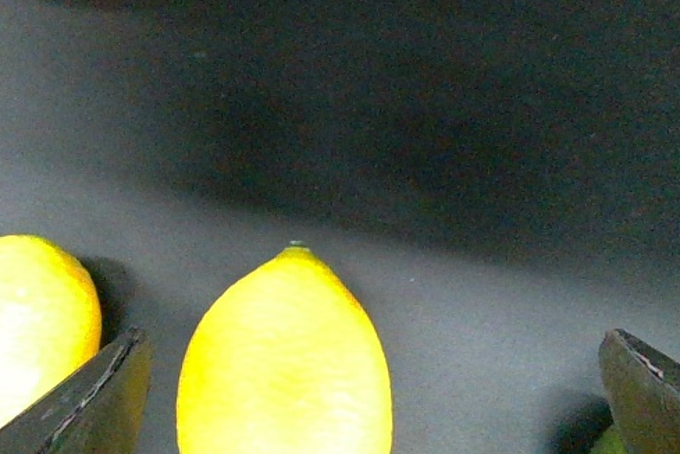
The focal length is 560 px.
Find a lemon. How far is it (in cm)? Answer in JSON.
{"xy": [287, 419], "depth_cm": 14.8}
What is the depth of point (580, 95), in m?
0.21
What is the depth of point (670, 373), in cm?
8.5
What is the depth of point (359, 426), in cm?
15.7
